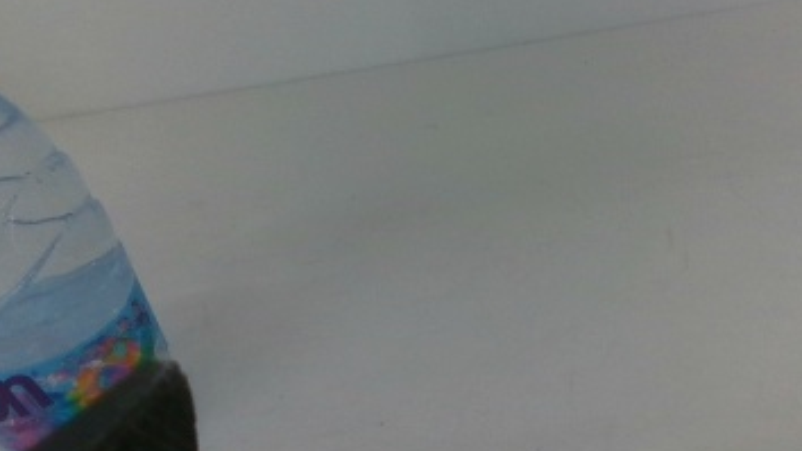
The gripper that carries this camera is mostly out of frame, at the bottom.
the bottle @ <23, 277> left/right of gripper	left
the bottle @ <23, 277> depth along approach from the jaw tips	7.5 in
